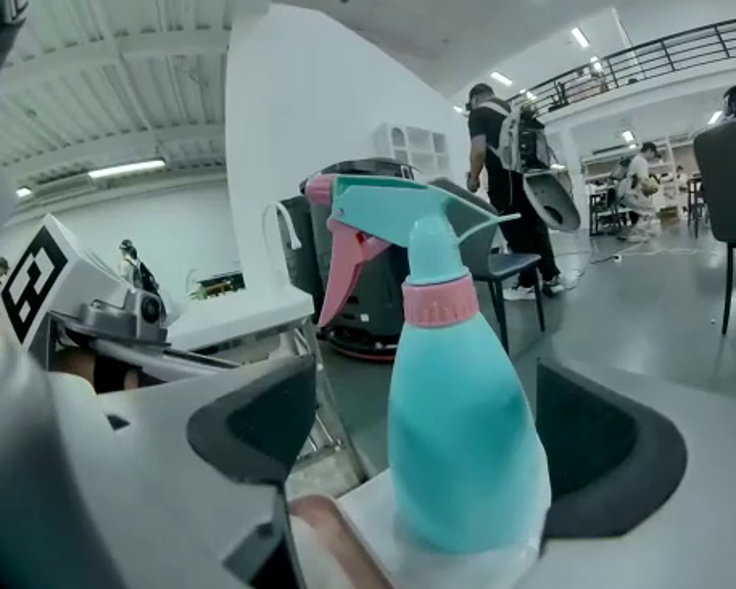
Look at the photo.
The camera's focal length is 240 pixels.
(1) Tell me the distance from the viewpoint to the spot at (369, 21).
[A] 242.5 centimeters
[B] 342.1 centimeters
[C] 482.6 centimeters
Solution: B
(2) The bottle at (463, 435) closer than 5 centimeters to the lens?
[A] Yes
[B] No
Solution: B
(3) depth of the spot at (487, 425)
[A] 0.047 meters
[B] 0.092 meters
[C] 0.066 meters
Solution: B
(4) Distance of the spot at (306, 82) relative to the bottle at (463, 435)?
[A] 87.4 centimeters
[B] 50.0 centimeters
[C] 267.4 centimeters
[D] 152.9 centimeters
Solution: C
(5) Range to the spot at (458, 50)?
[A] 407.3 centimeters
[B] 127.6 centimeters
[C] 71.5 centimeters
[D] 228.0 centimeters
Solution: A
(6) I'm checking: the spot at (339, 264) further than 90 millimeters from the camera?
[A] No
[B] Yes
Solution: B
